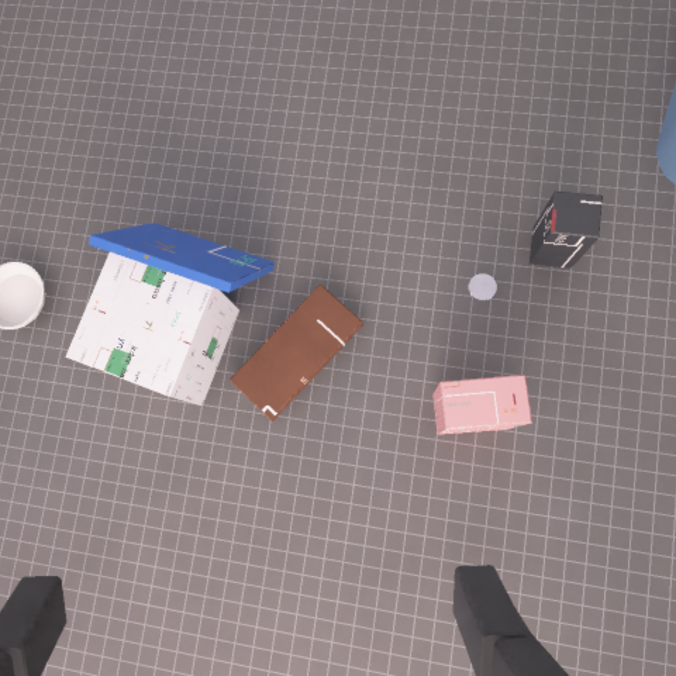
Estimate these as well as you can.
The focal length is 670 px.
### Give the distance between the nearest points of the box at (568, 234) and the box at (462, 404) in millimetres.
87

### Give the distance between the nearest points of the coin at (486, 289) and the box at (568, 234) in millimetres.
25

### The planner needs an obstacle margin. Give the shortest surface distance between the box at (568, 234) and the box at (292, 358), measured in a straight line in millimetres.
119

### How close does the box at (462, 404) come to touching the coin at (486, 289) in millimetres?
60

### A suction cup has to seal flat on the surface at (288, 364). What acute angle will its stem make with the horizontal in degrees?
90

